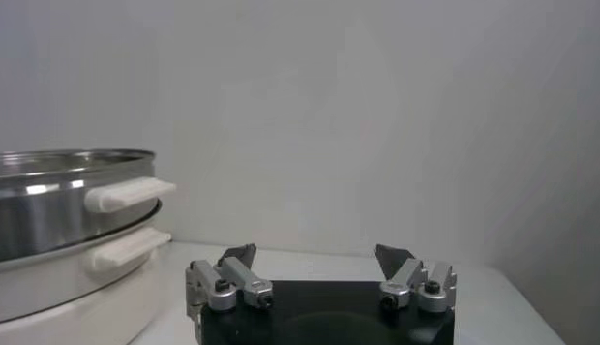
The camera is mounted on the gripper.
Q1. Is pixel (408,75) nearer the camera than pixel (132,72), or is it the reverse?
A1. Pixel (408,75).

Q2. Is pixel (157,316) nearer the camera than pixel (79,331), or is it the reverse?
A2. Pixel (79,331).

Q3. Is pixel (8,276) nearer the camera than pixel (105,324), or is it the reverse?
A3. Pixel (8,276).

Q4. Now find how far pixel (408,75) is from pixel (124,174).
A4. 46.7cm.

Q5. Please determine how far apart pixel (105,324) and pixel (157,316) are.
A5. 10.6cm.

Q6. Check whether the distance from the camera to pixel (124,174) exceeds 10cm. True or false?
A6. True.

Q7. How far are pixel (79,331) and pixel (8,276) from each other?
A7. 8.7cm.

